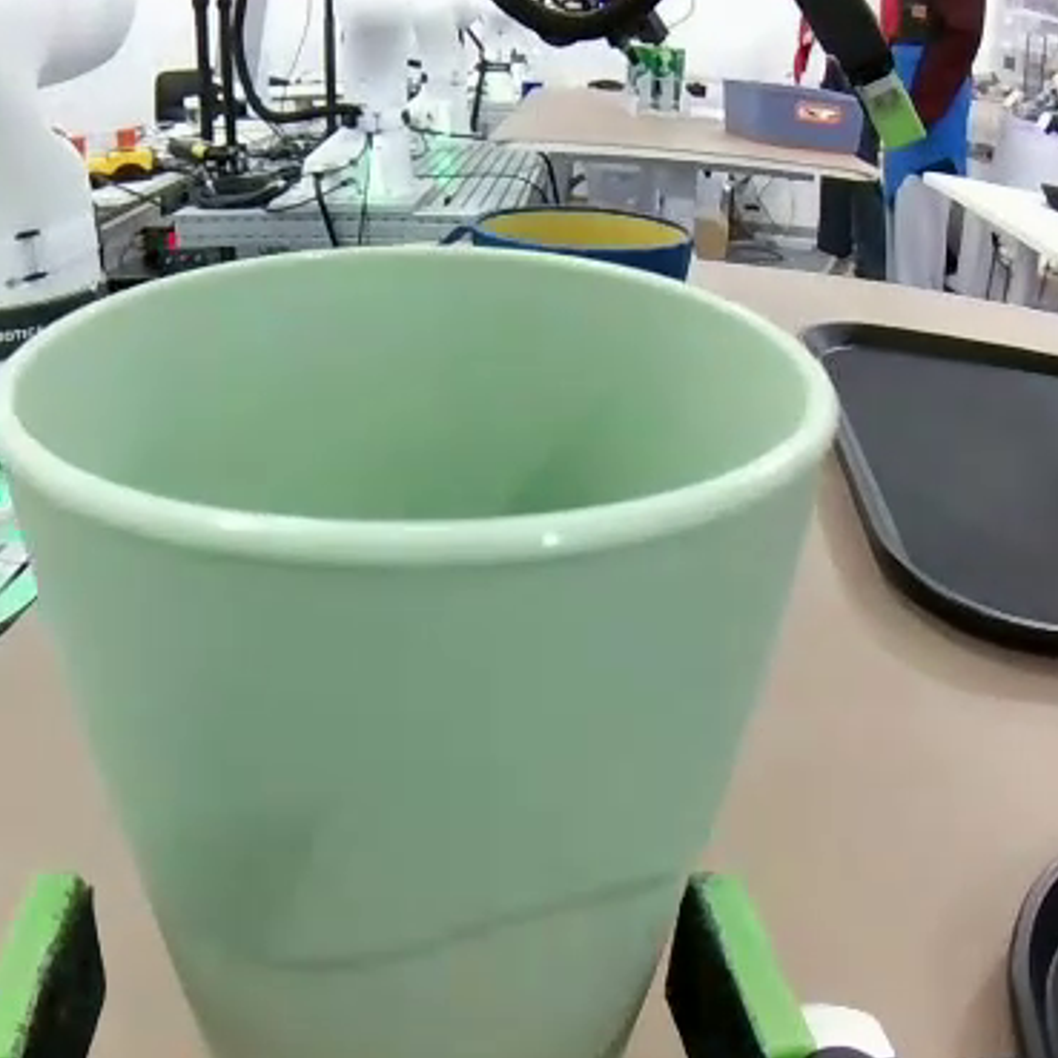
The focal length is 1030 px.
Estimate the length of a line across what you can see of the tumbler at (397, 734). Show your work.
Physical size ≈ 7.0 cm
Endpoints: (55, 639), (712, 823)
Apparent size = sqrt((712 - 55)^2 + (823 - 639)^2) = 682 px
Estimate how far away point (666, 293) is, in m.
0.13
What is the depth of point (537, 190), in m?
1.84
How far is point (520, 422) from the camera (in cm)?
14.8
